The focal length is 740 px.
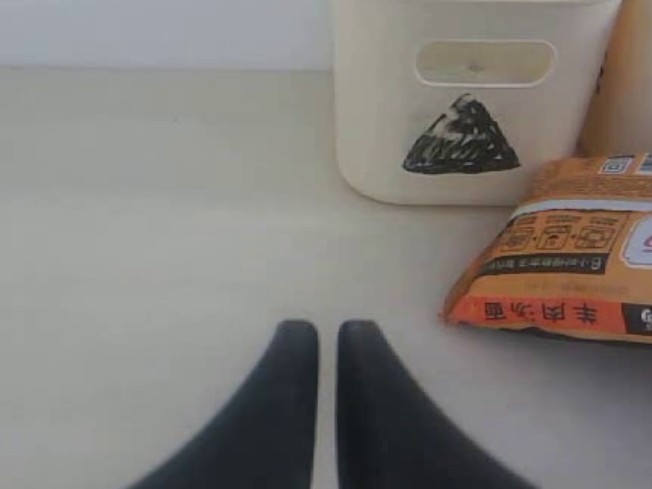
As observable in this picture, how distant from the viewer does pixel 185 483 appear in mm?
71

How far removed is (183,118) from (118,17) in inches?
4.85

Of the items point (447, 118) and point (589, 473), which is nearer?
point (589, 473)

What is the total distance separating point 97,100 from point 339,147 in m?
0.232

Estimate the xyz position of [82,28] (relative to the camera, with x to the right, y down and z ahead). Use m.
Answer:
(-0.205, -0.183, 0.625)

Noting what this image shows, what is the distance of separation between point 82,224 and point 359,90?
18.6cm

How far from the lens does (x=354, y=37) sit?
411 mm

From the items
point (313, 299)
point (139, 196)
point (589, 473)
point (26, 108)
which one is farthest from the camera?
point (26, 108)

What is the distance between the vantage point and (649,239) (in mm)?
334

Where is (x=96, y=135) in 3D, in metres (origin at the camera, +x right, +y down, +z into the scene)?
(-0.169, -0.080, 0.547)

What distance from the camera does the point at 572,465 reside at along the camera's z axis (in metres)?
0.319

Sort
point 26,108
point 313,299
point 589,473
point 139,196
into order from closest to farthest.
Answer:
point 589,473 → point 313,299 → point 139,196 → point 26,108

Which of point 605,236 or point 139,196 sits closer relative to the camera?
point 605,236

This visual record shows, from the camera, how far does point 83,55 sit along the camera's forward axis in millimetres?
640

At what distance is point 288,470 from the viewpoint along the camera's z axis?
0.243 ft

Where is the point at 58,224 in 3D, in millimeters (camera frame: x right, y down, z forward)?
(-162, -12, 454)

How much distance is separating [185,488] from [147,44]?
2.024 ft

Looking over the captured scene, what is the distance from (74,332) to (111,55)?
34.0cm

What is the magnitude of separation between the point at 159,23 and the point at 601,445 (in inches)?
19.00

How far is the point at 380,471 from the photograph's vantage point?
73 mm

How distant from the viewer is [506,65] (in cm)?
58.4

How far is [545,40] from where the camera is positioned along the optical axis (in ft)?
1.305

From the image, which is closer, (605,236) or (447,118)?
(605,236)
